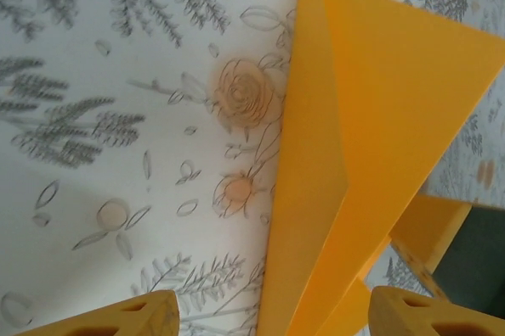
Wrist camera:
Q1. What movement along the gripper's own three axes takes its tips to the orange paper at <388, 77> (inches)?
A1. 1.6 right, 2.1 up, 2.2 forward

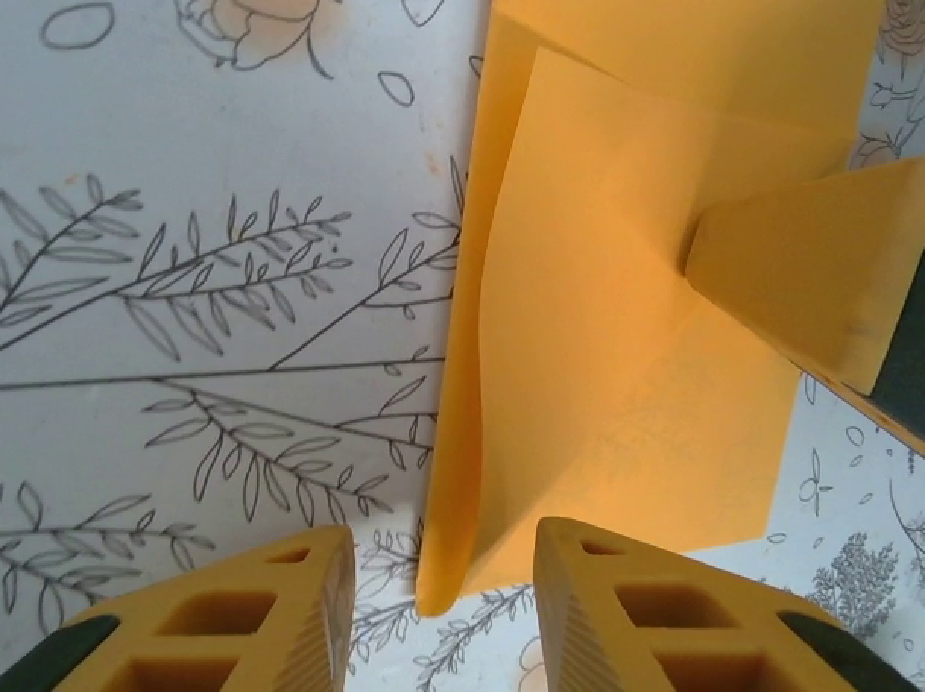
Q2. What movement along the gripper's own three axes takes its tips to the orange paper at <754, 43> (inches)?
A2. 2.4 right, 2.8 up, 2.3 forward

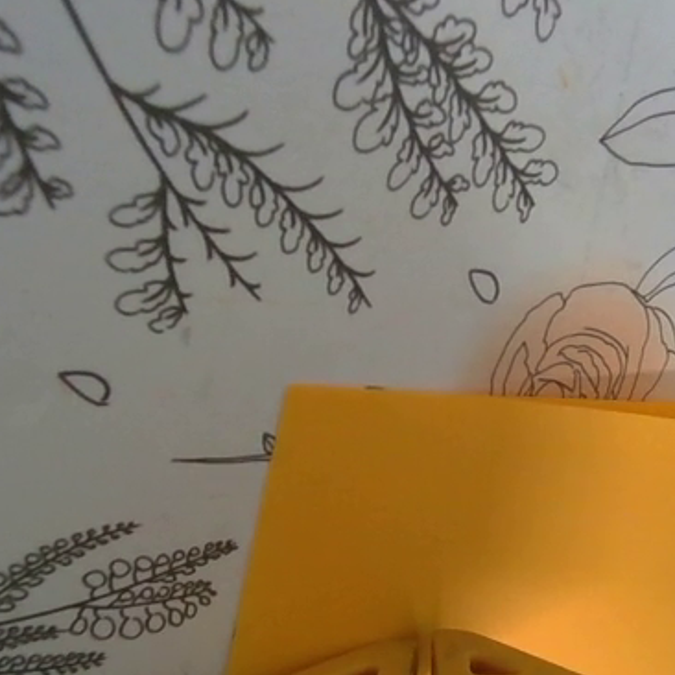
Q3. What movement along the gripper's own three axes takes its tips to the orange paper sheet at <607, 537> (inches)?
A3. 1.0 right, 0.5 up, 0.5 forward

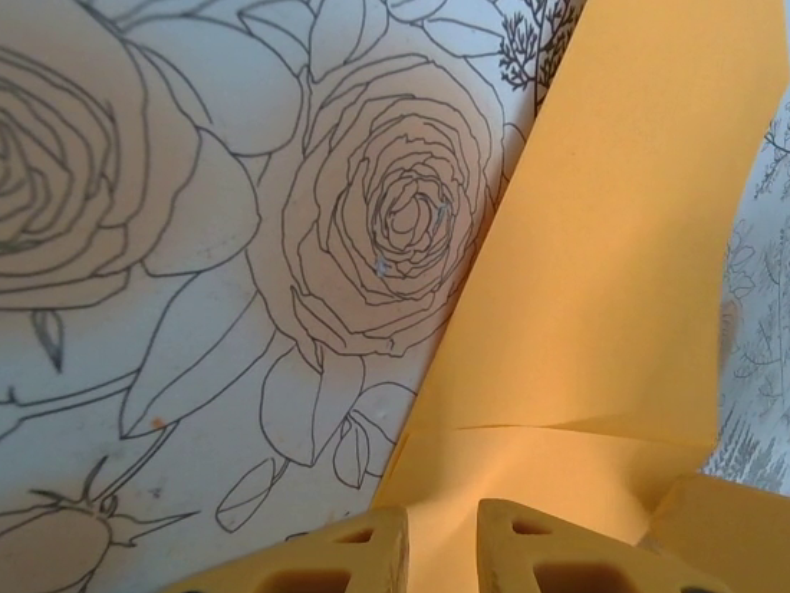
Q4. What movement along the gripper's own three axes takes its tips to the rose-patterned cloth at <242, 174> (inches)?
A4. 0.8 left, 2.4 up, 0.5 back

